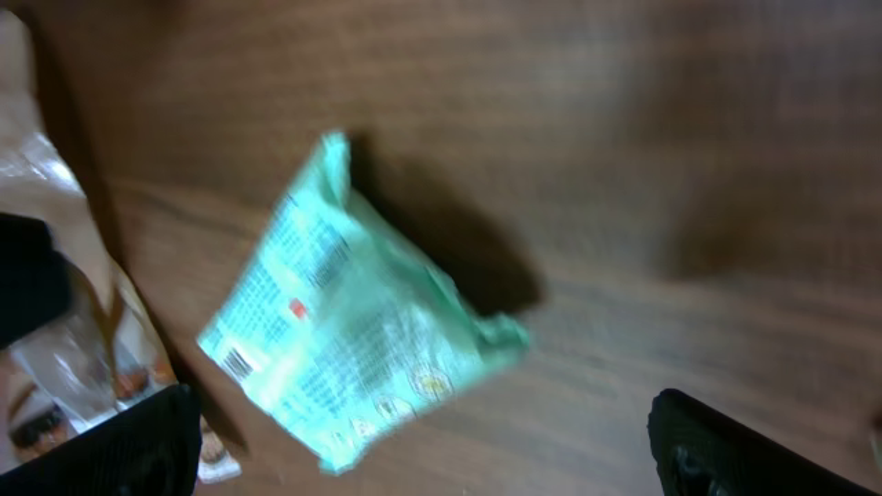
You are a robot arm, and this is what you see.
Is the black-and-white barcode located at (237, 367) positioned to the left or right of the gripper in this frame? left
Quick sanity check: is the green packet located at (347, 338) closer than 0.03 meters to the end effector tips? no
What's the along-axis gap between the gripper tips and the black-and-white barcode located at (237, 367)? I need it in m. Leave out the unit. 0.062
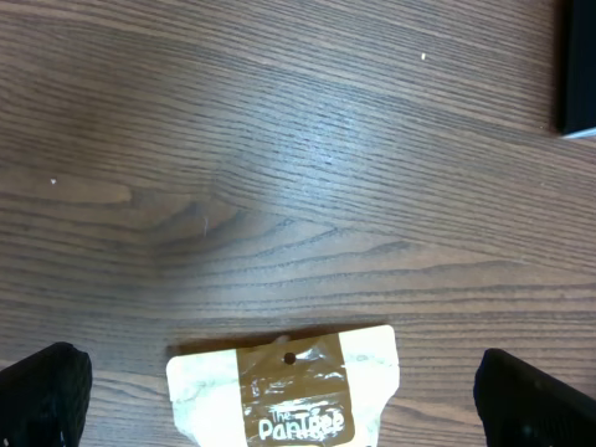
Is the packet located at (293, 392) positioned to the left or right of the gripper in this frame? right
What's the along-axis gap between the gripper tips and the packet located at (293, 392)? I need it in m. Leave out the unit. 0.123
